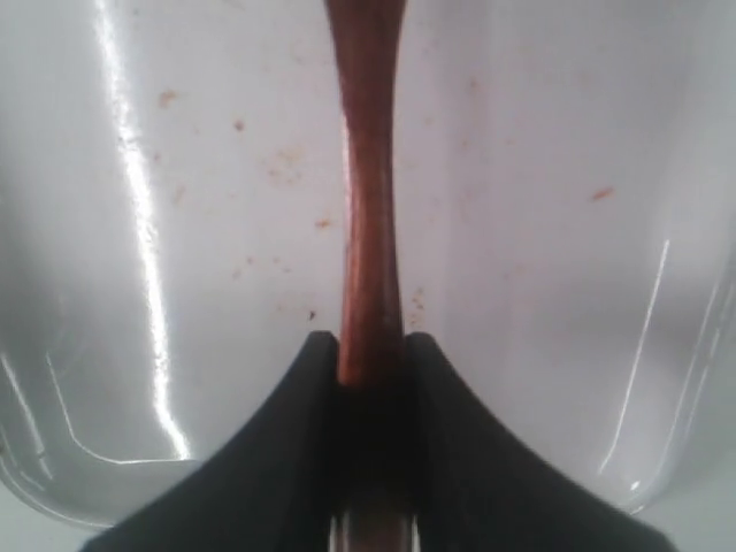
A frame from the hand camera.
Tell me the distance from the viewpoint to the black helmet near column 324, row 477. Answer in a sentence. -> I'd need a view that shows the black helmet, and this one doesn't.
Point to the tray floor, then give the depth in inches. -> column 541, row 231, 5.7 in
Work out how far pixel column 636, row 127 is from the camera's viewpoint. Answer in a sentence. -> I'd estimate 5.3 in.
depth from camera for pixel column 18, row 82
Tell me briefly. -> Depth: 5.3 in.
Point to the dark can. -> I don't see a dark can.
